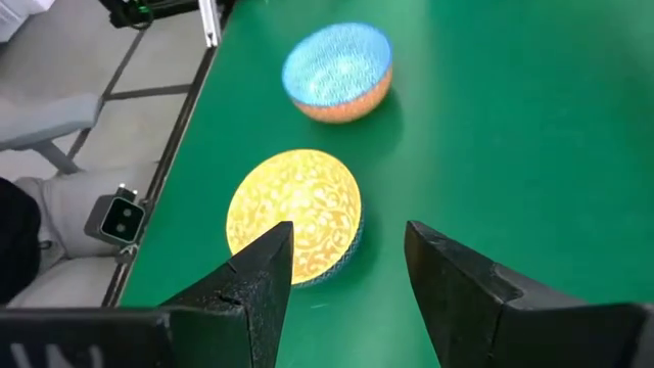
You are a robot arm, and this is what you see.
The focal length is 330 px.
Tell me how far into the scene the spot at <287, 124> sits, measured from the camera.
41.0 centimeters

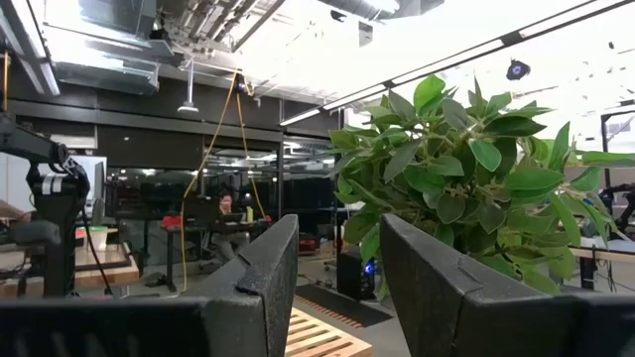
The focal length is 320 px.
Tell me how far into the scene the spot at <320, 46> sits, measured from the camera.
373.2 centimeters

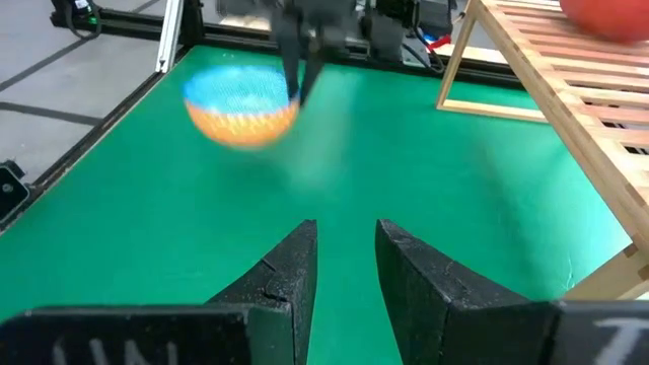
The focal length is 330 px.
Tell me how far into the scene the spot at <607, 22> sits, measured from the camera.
32.0 centimeters

